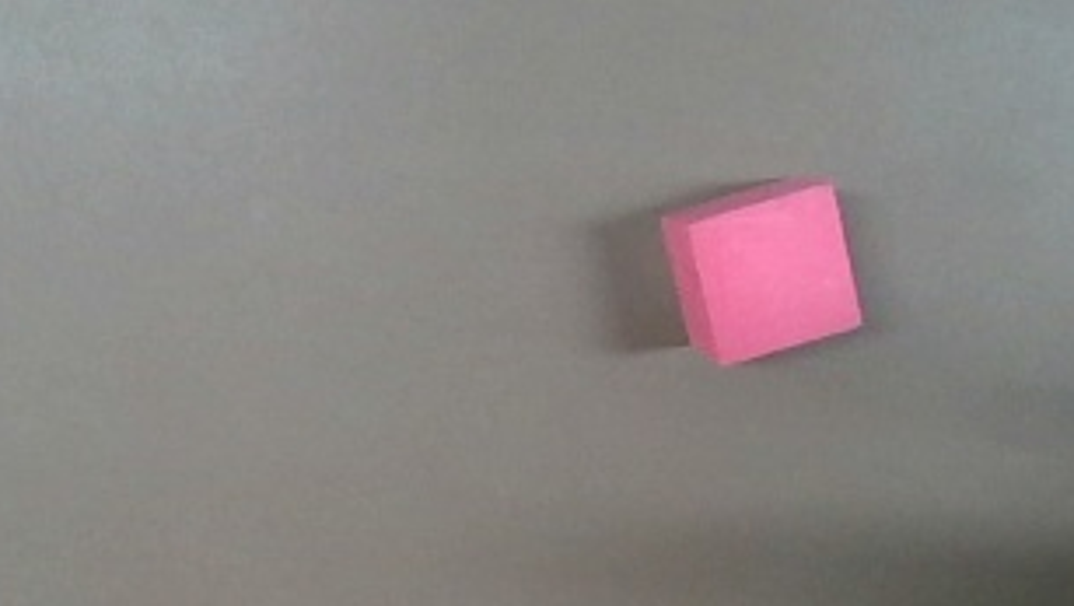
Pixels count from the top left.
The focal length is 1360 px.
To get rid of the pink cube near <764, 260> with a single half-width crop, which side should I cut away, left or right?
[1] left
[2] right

2

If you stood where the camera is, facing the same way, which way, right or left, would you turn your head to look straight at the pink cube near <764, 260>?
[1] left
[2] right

2

